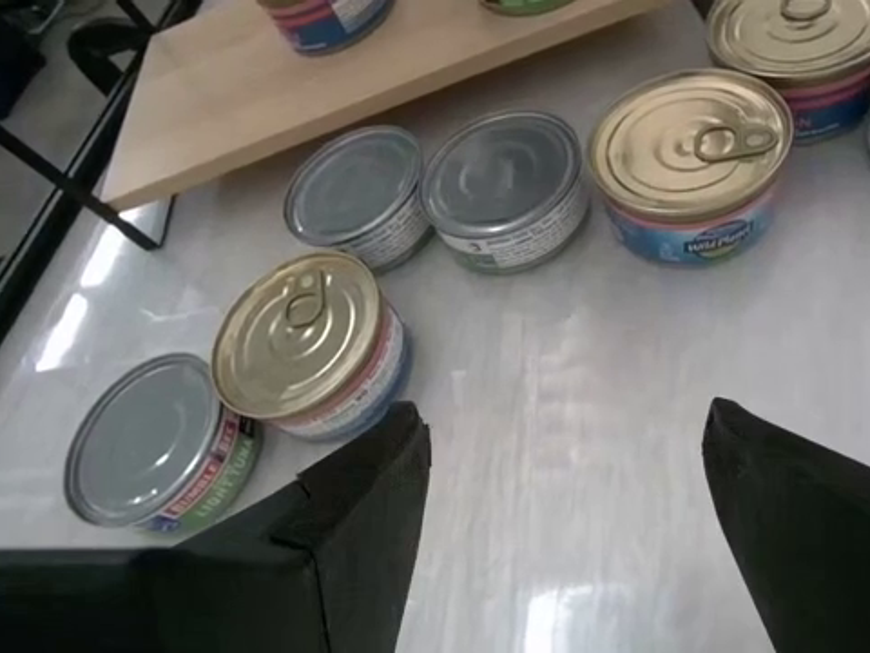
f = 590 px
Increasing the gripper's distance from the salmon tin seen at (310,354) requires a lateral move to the right.
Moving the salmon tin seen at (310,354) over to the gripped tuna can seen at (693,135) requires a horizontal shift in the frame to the right.
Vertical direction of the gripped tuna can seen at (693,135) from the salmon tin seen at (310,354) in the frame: up
